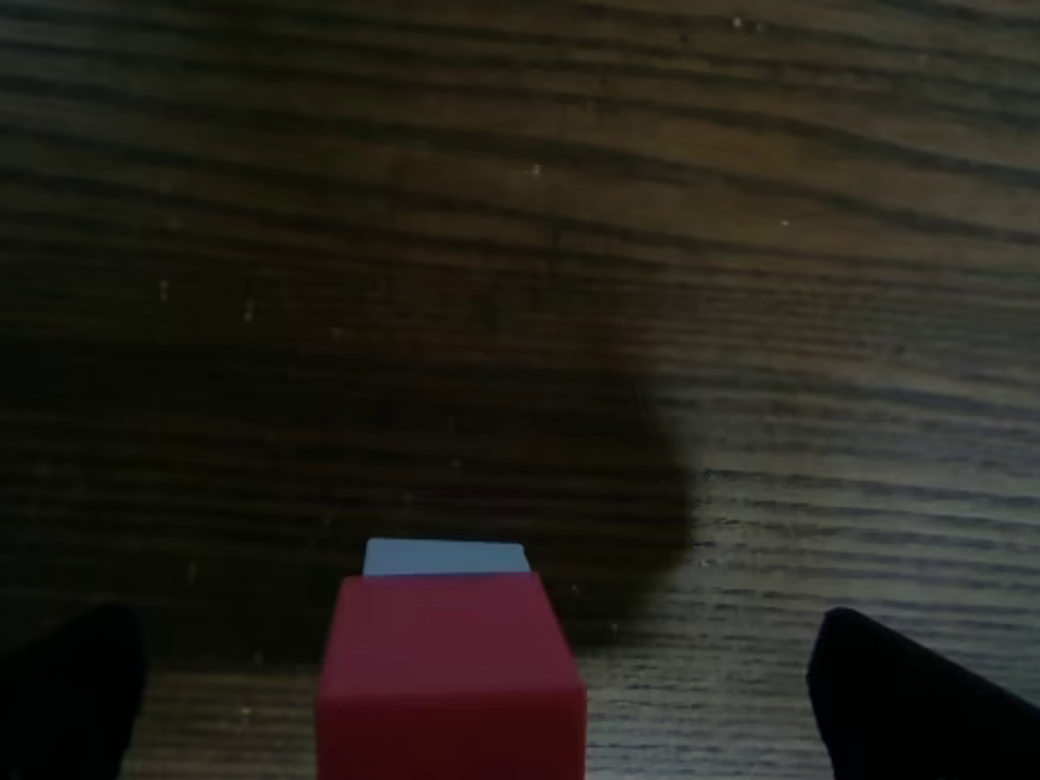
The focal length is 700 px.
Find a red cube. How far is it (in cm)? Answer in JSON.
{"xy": [449, 677], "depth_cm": 6.8}
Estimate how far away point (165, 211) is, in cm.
10.6
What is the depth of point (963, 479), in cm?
12.4
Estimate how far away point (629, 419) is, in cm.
11.7
